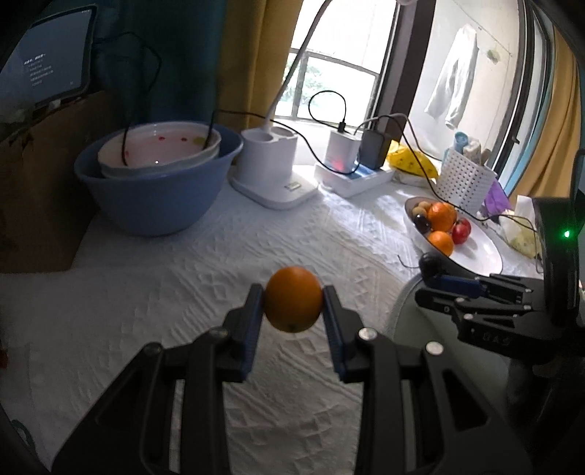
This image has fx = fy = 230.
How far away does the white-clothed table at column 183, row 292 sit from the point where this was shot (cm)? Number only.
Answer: 15.2
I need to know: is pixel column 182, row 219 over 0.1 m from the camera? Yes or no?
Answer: Yes
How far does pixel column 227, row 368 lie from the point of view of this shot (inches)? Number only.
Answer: 2.6
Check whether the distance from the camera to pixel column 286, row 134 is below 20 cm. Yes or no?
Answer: No
